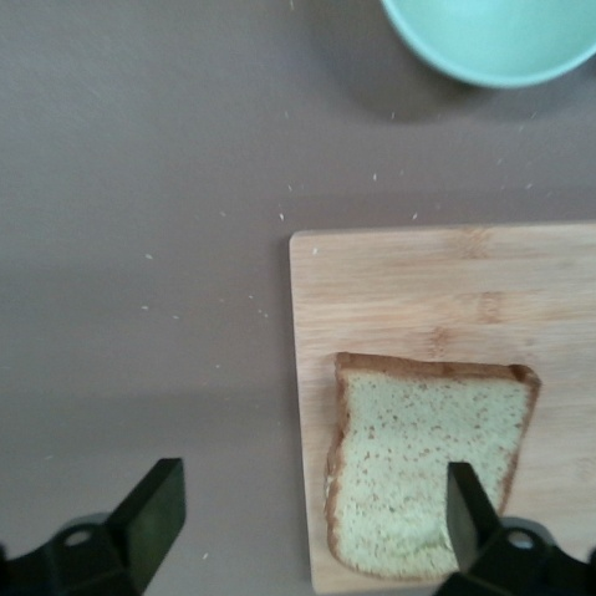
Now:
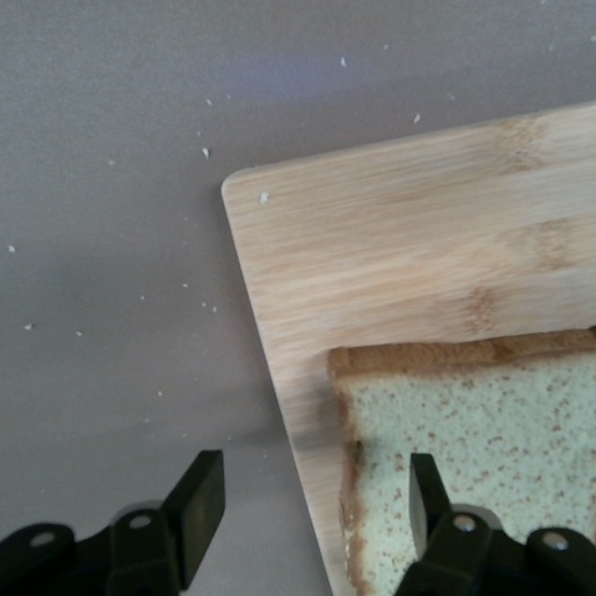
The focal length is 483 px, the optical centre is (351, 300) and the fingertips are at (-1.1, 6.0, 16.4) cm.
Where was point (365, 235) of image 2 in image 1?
[372, 283]
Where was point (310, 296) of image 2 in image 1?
[331, 316]
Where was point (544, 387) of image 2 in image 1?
[471, 397]
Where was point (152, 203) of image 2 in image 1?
[242, 242]
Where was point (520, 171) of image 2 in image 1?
[473, 258]
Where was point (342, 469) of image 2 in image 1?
[333, 434]
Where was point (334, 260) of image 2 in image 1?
[350, 295]
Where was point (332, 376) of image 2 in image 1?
[338, 367]
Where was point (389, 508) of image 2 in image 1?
[360, 464]
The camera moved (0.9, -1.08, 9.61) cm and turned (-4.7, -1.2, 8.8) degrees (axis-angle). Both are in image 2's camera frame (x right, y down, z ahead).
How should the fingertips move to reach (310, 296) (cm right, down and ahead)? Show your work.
Same point in image 1: (331, 316)
Lens distortion: small
With the camera's turn undone = (331, 316) rotated by (4.7, 1.2, -8.8) degrees = (341, 279)
Shift in x = 341 - 310 = 31 px
Pixels from centre = 341 - 351 = -10 px
Depth = (focal length × move right - pixels from centre × move ahead) / shift = (483 × 0.9 - (-10) × 9.61) / 31 = (434.7 - (-96.1)) / 31 = 530.8 / 31 = 17.1 cm
Right of the camera = (x - centre x) × depth / focal length = (310 - 351) × 17.1 / 483 = -1.5 cm
Down from the camera = (y - centre y) × depth / focal length = (296 - 300) × 17.1 / 483 = -0.1 cm
Offset = (right, down, depth) - fingertips = (-1.5, -0.1, 17.1) - (-1.1, 6.0, 16.4) = (-0.4, -6.1, 0.7) cm
Between the fingers? no
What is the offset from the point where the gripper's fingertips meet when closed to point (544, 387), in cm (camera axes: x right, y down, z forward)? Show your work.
Same point in image 1: (471, 397)
Lens distortion: small
With the camera's turn undone = (471, 397) rotated by (4.7, 1.2, -8.8) degrees = (491, 337)
Shift in x = 491 - 544 = -53 px
Pixels from centre = 491 - 351 = 140 px
Depth = (focal length × move right - pixels from centre × move ahead) / shift = (483 × 0.9 - 140 × 9.61) / (-53) = (434.7 - 1345.4) / (-53) = -910.7 / (-53) = 17.2 cm
Right of the camera = (x - centre x) × depth / focal length = (544 - 351) × 17.2 / 483 = 6.9 cm
Down from the camera = (y - centre y) × depth / focal length = (387 - 300) × 17.2 / 483 = 3.1 cm
Offset = (right, down, depth) - fingertips = (6.9, 3.1, 17.2) - (-1.1, 6.0, 16.4) = (8.0, -2.9, 0.8) cm
Between the fingers? no
